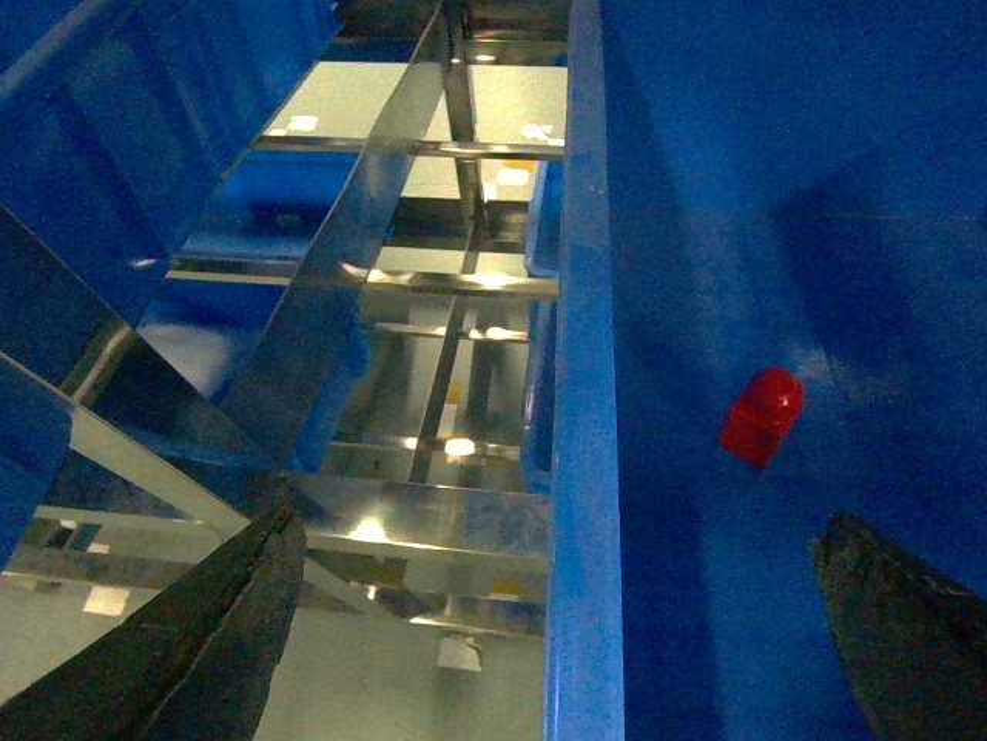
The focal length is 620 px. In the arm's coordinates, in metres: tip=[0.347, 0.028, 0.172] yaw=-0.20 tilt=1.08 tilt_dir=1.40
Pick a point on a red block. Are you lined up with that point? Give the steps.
Red block: at (762, 416)
Where the gripper would land if it went straight down: (557, 607)
Offset right in the image ≈ 0.115 m
Offset up in the image ≈ 0.128 m
Image right, in the arm's axes = (cos(yaw), sin(yaw)) = (cos(-0.20), sin(-0.20)) = (0.980, -0.199)
Image up, in the arm's axes = (-sin(yaw), cos(yaw)) = (0.199, 0.980)
Move = offset right * image right + offset up * image up = 0.115 * (0.980, -0.199) + 0.128 * (0.199, 0.980) = (0.138, 0.103) m
New position = tip + move = (0.347, 0.028) + (0.138, 0.103) = (0.485, 0.131) m
Length of the move = sqrt(0.138^2 + 0.103^2) = 0.172 m
Lined up (within 0.02 m)? 0.172 >= 0.02, so no
